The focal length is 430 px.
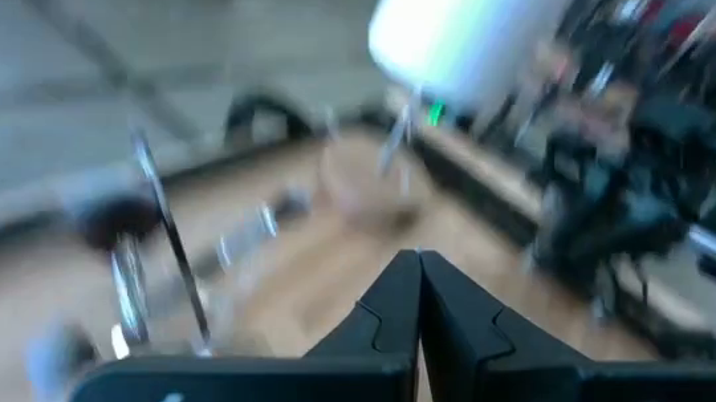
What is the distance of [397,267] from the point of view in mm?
94

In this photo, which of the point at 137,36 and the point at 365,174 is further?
the point at 137,36

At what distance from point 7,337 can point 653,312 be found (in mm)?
661

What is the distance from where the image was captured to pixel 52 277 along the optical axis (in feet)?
1.028

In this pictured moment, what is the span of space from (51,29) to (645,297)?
2.426 metres

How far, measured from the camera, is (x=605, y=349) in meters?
0.481

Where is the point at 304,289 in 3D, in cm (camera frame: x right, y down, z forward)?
(-4.7, 7.9, 38.9)

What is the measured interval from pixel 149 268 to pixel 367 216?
22.7 centimetres

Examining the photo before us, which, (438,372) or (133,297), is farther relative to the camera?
(133,297)

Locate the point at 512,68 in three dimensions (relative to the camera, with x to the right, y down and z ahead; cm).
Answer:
(14.4, -12.4, 39.1)

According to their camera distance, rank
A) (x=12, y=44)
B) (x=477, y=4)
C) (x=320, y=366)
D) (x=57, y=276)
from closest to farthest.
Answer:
1. (x=320, y=366)
2. (x=57, y=276)
3. (x=477, y=4)
4. (x=12, y=44)

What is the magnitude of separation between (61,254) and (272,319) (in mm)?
162

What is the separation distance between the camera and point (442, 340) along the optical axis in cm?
7.9

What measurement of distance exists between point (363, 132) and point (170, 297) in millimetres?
330

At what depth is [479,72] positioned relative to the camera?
0.385m

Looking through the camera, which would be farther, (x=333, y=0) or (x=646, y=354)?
(x=333, y=0)

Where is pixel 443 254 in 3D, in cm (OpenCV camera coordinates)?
(10.1, 6.2, 50.1)

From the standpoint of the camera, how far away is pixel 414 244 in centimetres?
49.3

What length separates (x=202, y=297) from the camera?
0.344m

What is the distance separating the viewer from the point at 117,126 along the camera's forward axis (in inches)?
65.93

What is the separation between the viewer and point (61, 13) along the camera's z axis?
2.101 m

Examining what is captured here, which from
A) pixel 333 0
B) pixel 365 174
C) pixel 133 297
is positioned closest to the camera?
pixel 133 297

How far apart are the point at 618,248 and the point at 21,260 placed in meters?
0.459
